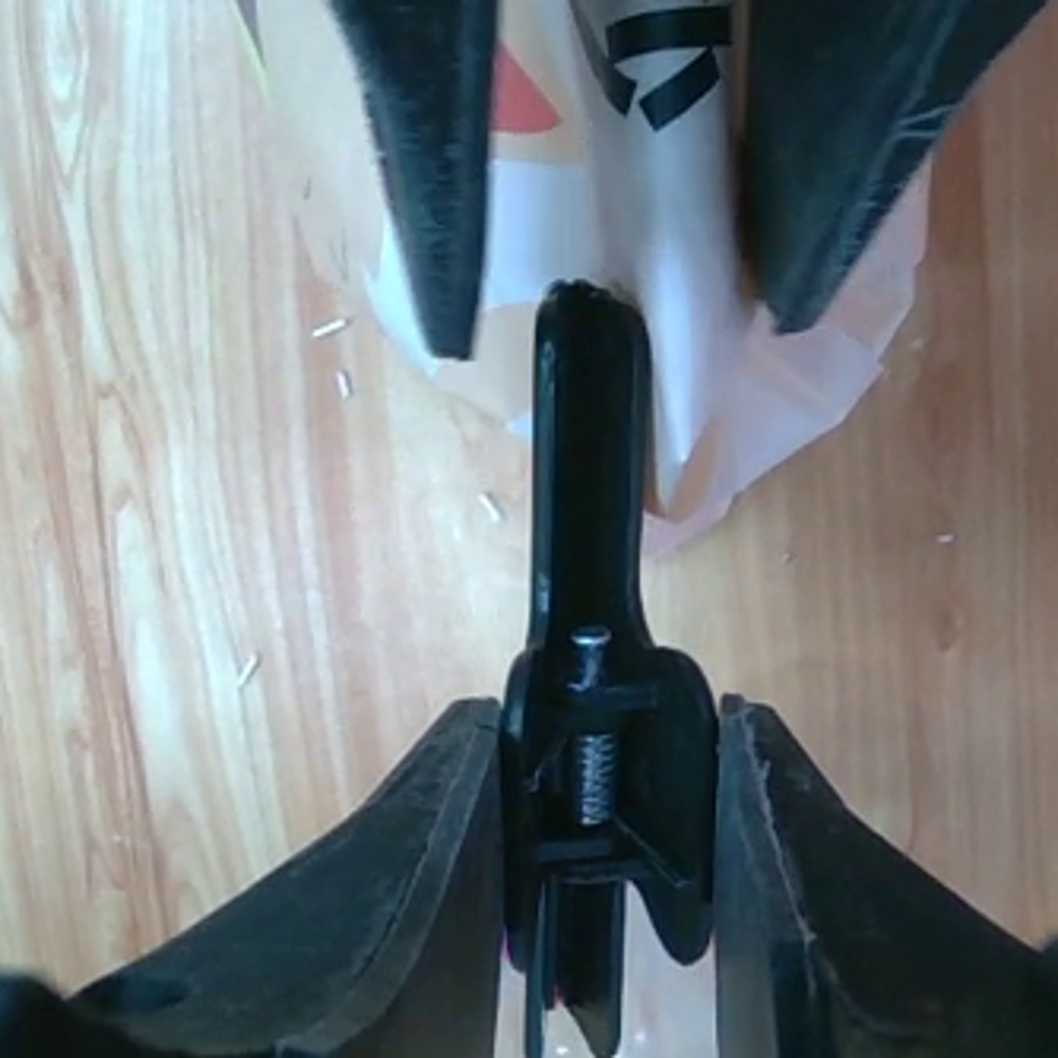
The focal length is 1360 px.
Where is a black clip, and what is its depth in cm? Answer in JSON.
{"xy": [609, 707], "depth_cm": 14.2}
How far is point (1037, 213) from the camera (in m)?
0.287
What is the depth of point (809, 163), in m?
0.126
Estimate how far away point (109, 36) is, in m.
0.298
